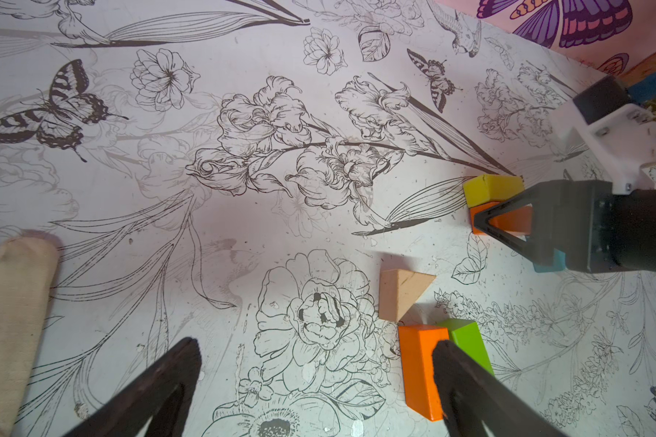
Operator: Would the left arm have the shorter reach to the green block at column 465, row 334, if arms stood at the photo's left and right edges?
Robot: No.
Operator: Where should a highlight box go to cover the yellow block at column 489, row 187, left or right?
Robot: Right.
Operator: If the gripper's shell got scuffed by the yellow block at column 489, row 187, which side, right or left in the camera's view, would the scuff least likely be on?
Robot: Left.
